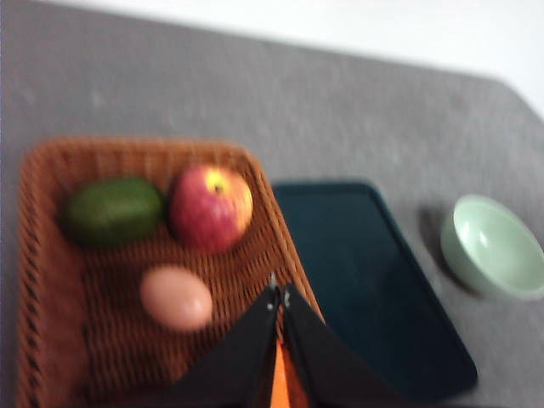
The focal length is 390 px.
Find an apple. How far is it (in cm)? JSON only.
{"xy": [210, 201], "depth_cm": 31.3}
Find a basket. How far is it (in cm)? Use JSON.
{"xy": [91, 348], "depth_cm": 28.0}
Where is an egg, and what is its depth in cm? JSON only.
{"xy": [174, 297], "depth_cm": 28.6}
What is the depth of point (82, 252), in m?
0.315
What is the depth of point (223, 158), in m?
0.383
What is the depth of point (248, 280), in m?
0.353
